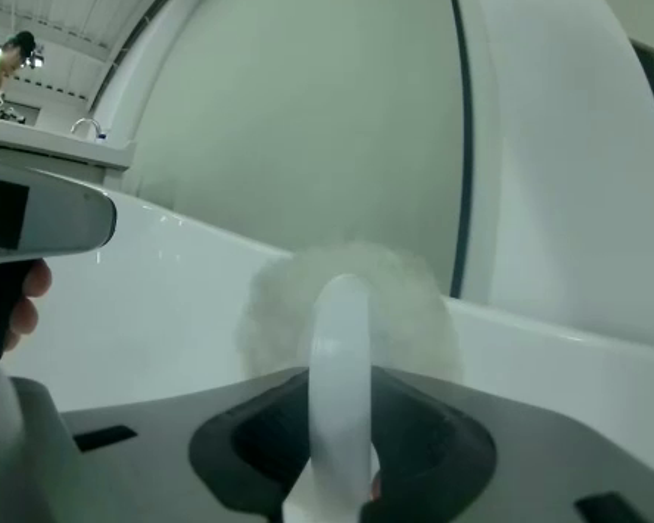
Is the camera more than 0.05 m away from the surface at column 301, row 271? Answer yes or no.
Yes.
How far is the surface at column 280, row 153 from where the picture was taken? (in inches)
18.3 in.
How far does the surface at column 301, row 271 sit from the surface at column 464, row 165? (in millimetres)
My estimate is 350 mm.
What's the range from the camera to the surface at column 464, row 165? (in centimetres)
31.7 cm, roughly.
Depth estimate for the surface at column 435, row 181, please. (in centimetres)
Approximately 33.9 cm.
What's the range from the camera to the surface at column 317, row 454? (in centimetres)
Depth: 8.8 cm.
